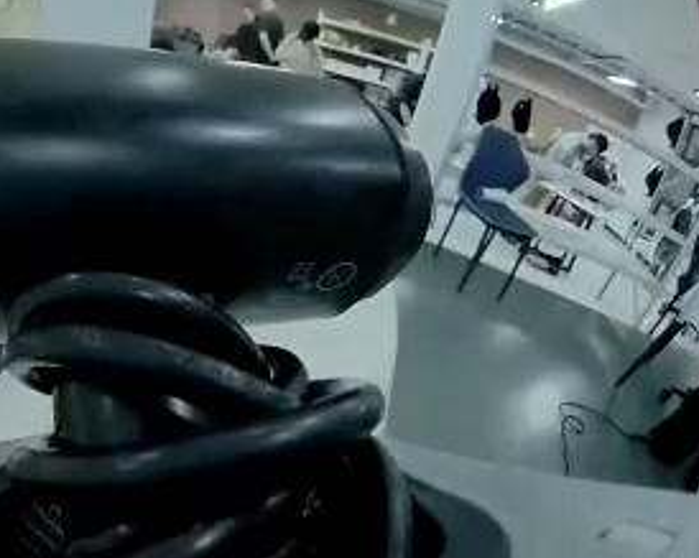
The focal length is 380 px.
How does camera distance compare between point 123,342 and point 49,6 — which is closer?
point 123,342

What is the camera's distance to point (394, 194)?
0.342 ft

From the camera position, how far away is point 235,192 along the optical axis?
0.264 feet

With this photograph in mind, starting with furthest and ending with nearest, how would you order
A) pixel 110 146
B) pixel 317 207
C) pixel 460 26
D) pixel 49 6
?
pixel 460 26 → pixel 49 6 → pixel 317 207 → pixel 110 146

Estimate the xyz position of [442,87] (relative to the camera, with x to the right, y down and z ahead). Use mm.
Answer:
(585, -1061, 2168)

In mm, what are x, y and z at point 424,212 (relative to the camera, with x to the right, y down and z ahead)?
(21, -18, 113)

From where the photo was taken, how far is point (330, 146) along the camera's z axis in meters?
0.093

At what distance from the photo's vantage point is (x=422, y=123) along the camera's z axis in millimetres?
2287

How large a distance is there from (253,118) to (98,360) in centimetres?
6.3

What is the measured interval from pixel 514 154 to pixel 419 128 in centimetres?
55.2

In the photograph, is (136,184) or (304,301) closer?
(136,184)

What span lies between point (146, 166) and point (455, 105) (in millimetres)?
2410

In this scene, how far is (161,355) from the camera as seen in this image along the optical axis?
67mm

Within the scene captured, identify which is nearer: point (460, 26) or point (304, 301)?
point (304, 301)

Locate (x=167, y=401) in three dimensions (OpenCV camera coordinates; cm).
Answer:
(-3.4, 2.5, 6.9)

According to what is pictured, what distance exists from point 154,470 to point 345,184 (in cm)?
7.6

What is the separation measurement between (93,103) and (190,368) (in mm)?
58

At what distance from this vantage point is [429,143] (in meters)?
2.313

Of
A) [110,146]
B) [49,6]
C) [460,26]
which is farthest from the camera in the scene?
[460,26]

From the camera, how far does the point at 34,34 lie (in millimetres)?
255

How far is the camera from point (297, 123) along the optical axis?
0.290ft

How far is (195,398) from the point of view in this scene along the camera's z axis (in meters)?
0.071

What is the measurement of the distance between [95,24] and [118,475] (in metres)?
0.569
